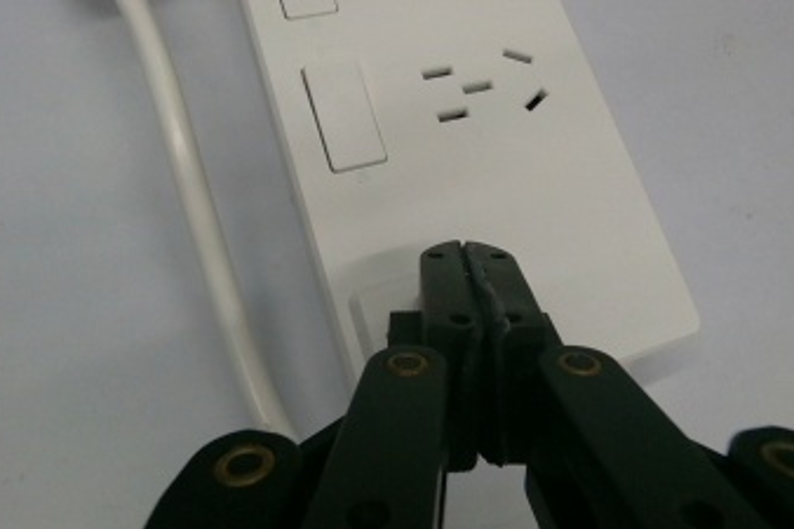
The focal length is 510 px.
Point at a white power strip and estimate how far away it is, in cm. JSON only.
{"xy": [454, 139], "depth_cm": 12.8}
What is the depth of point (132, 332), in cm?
12.8
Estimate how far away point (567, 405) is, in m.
0.066
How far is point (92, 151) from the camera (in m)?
0.139
